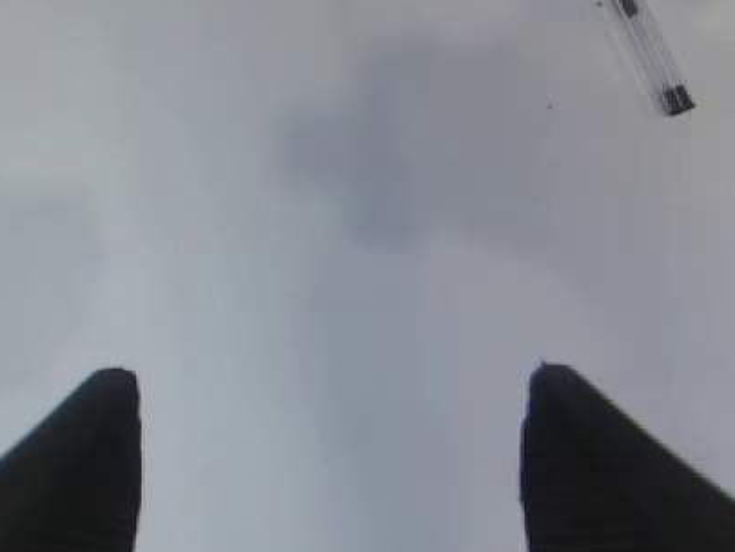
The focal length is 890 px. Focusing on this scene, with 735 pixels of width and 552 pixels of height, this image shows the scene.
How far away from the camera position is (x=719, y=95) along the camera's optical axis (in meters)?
0.30

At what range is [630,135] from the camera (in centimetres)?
30.0

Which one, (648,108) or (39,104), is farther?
(648,108)

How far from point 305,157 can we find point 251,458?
3.78 inches

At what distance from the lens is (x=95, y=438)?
9.8 cm

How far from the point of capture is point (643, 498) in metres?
0.09

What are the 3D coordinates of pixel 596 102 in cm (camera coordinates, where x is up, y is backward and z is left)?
(5.8, -29.9, -7.6)

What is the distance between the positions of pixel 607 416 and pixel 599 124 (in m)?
0.21

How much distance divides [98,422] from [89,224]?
0.618 feet

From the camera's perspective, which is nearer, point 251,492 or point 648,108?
point 251,492

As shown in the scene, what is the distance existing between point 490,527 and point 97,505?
207 mm

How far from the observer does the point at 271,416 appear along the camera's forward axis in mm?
281

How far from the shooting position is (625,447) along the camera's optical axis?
3.87 inches

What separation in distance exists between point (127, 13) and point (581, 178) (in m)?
0.16

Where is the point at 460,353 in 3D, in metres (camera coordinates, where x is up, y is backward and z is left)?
(-0.024, -0.290, -0.029)

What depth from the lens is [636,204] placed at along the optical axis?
0.983 ft

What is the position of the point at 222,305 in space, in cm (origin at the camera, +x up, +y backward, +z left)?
(-0.9, -28.1, 4.6)

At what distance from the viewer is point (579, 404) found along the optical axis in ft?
0.35

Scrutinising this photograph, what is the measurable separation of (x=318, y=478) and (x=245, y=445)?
0.03m

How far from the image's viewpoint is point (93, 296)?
27.6 centimetres
